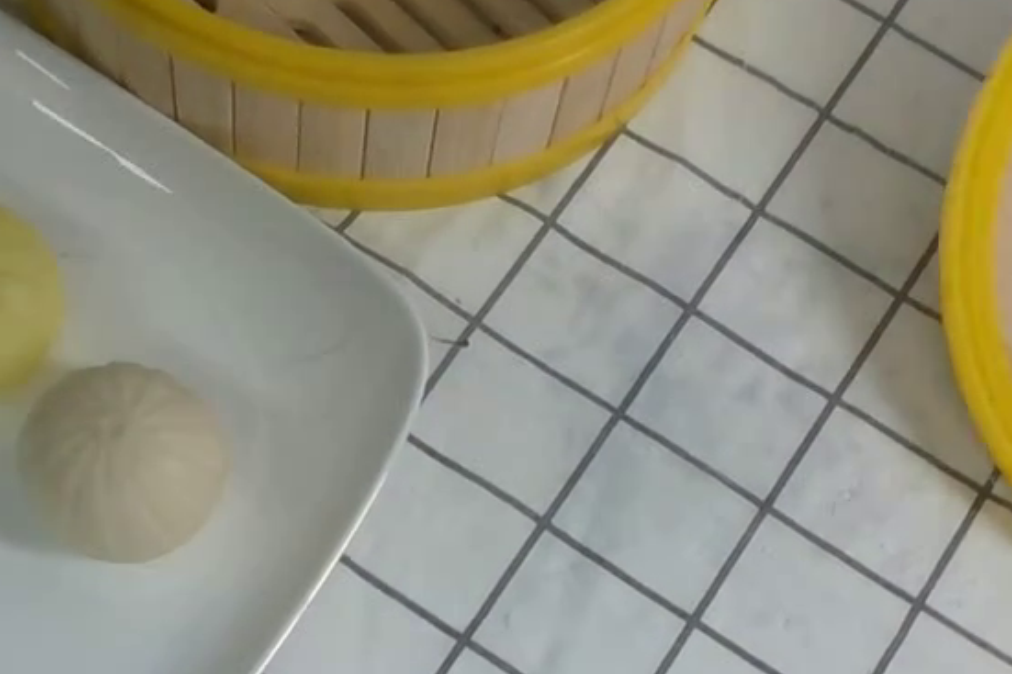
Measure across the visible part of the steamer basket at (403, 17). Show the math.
True size ≈ 18.3 cm
Opposite edges: (48, 32), (691, 32)
Size in the image = 691 - 48 = 643 px
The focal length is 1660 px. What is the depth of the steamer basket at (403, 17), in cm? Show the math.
Distance from the camera = focal length · true size / size in the image = 1660 · 18.3 / 643 = 47.2 cm
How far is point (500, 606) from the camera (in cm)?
44.6
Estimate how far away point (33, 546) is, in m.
0.44
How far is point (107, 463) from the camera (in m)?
0.41
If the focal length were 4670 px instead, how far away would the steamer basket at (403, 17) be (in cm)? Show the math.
Distance from the camera = focal length · true size / size in the image = 4670 · 18.3 / 643 = 132.9 cm
